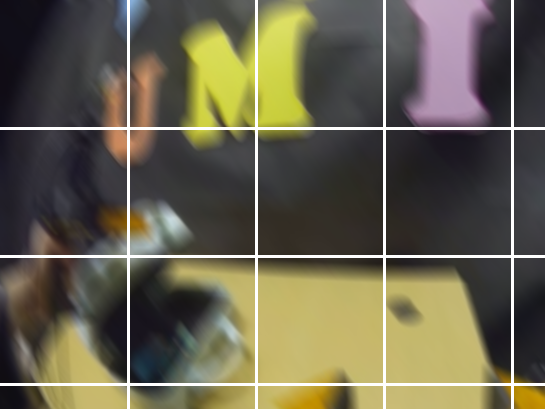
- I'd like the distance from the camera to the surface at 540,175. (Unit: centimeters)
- approx. 63.0 centimeters
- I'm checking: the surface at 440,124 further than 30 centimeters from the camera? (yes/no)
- yes
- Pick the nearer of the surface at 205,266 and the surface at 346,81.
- the surface at 346,81
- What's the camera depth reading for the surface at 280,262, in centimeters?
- approx. 90.5 centimeters
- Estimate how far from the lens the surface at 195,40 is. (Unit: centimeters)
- approx. 80.2 centimeters
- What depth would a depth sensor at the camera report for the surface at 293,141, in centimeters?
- approx. 80.6 centimeters
